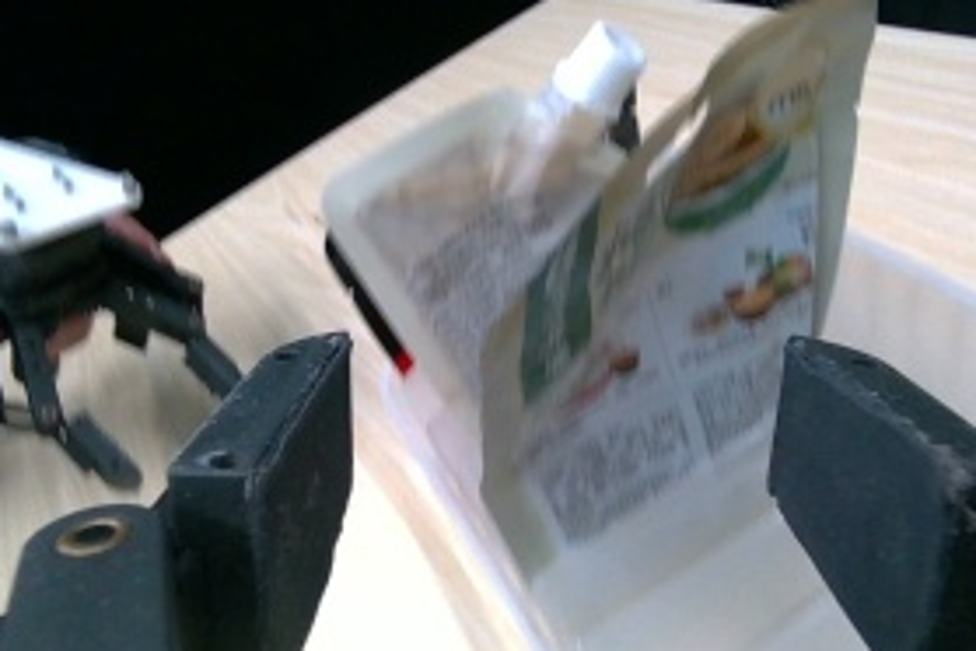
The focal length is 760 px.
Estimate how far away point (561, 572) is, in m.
0.227
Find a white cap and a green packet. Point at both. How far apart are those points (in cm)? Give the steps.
White cap: at (596, 75), depth ≈ 20.2 cm
Green packet: at (631, 362), depth ≈ 20.3 cm
Gap in the image plane ≈ 7.7 cm
Depth gap = 20.3 - 20.2 = 0.1 cm
Straight-line distance = √(gap in the image plane² + depth gap²) = √(7.7² + 0.1²) = 7.7 cm
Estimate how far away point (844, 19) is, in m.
0.176
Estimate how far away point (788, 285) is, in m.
0.210
